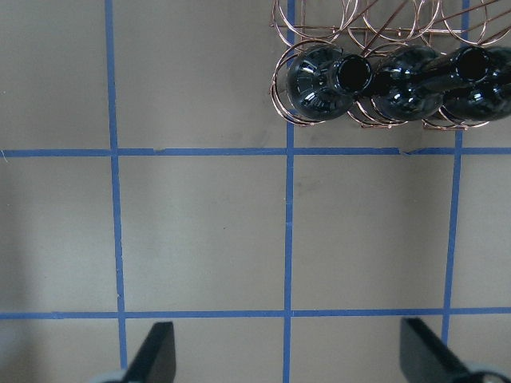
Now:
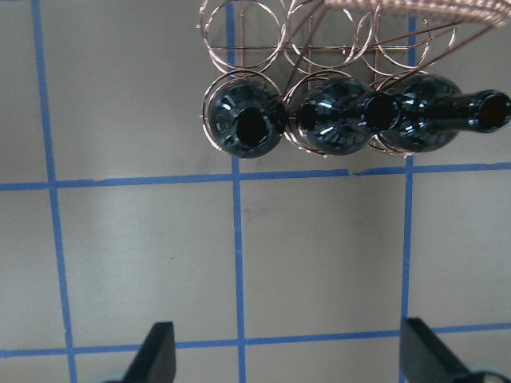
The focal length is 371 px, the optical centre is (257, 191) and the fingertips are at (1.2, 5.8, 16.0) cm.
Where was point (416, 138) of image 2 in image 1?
[483, 106]
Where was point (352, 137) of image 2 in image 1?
[423, 102]
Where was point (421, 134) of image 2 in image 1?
[488, 102]
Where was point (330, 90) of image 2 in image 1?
[403, 57]
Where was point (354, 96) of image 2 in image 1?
[429, 59]
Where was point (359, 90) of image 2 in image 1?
[433, 55]
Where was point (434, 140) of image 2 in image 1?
[500, 108]
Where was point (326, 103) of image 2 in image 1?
[401, 69]
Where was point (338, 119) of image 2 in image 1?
[415, 82]
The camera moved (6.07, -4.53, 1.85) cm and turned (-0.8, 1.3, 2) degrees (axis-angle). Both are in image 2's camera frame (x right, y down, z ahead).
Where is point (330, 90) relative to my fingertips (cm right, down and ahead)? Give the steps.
Same point in image 1: (403, 57)
Lens distortion: small
Without the rotation = (403, 57) rotated by (0.8, -1.3, -2) degrees = (389, 47)
Disparity in x = 389 - 330 = 59 px
Pixels from centre = 389 - 257 = 132 px
Depth = (focal length × move right - pixels from centre × move ahead) / disparity = (371 × 6.07 - 132 × 1.85) / 59 = (2251.97 - 244.2) / 59 = 2007.77 / 59 = 34.0 cm
Right of the camera = (x - centre x) × depth / focal length = (330 - 257) × 34.0 / 371 = 6.7 cm
Down from the camera = (y - centre y) × depth / focal length = (90 - 191) × 34.0 / 371 = -9.3 cm
Offset = (right, down, depth) - fingertips = (6.7, -9.3, 34.0) - (1.2, 5.8, 16.0) = (5.5, -15.1, 18.0) cm
Is that point where the fingertips would close? no
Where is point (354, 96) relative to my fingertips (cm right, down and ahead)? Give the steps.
Same point in image 1: (429, 59)
Lens distortion: small
Without the rotation = (429, 59) rotated by (0.8, -1.3, -2) degrees = (415, 49)
Disparity in x = 415 - 354 = 61 px
Pixels from centre = 415 - 257 = 158 px
Depth = (focal length × move right - pixels from centre × move ahead) / disparity = (371 × 6.07 - 158 × 1.85) / 61 = (2251.97 - 292.3) / 61 = 1959.67 / 61 = 32.1 cm
Right of the camera = (x - centre x) × depth / focal length = (354 - 257) × 32.1 / 371 = 8.4 cm
Down from the camera = (y - centre y) × depth / focal length = (96 - 191) × 32.1 / 371 = -8.2 cm
Offset = (right, down, depth) - fingertips = (8.4, -8.2, 32.1) - (1.2, 5.8, 16.0) = (7.2, -14.0, 16.1) cm
Is that point where the fingertips would close? no
